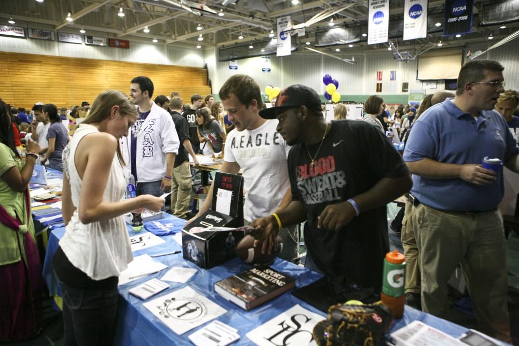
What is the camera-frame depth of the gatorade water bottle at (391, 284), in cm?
107.9
